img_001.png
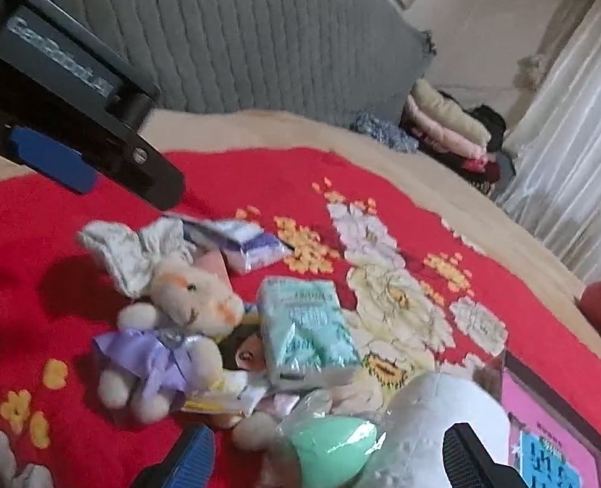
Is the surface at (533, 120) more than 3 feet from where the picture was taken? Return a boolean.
true
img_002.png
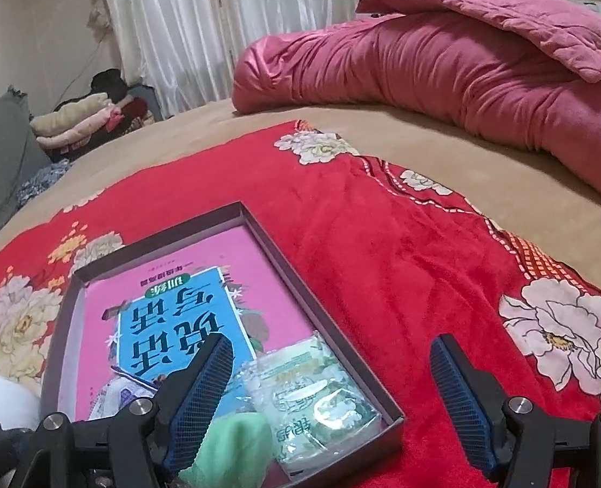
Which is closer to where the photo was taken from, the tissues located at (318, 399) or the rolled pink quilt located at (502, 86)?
the tissues
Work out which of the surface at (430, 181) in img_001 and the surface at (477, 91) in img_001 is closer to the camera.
the surface at (430, 181) in img_001
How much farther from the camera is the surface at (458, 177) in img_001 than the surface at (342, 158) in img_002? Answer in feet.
4.1 feet
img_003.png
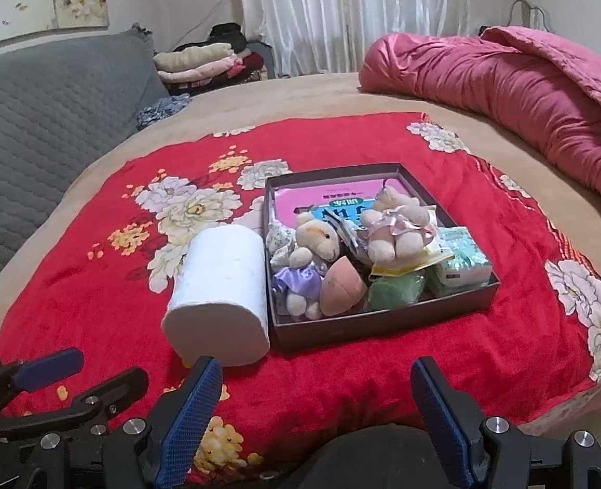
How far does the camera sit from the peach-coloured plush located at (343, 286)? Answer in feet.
approximately 0.9 feet
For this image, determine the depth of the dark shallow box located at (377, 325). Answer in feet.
approximately 0.9 feet
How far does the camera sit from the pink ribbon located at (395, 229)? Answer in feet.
approximately 0.9 feet
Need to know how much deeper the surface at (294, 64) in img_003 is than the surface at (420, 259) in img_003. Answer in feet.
approximately 7.6 feet
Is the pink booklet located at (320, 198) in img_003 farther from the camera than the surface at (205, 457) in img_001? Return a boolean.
true
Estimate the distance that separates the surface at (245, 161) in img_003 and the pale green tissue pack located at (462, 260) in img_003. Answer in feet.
approximately 1.7 feet
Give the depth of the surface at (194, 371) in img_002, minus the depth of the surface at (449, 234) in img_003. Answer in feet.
-0.7 feet
